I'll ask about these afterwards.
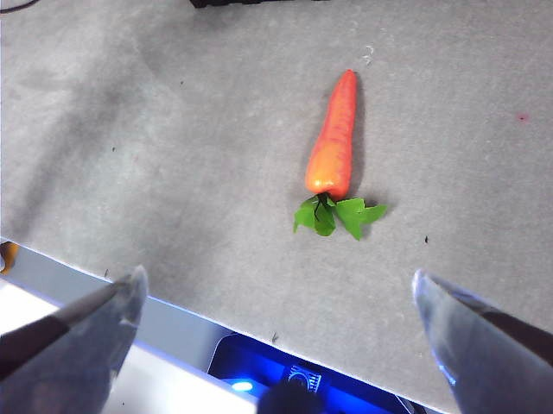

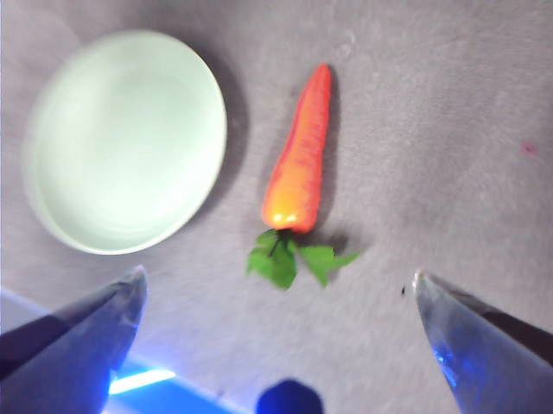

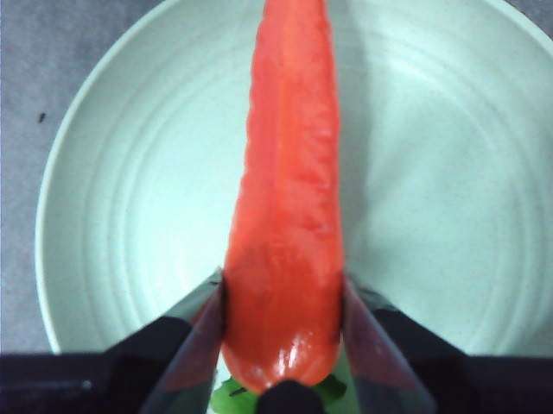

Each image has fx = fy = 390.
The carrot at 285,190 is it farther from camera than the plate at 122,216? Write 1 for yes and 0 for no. 0
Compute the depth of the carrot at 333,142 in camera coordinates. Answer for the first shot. approx. 0.36 m
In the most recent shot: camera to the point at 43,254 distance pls approx. 0.15 m
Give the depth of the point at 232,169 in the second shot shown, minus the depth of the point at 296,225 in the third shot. 0.22 m
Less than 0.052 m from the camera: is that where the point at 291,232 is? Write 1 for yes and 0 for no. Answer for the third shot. 0
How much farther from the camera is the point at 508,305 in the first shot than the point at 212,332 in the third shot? 0.19 m
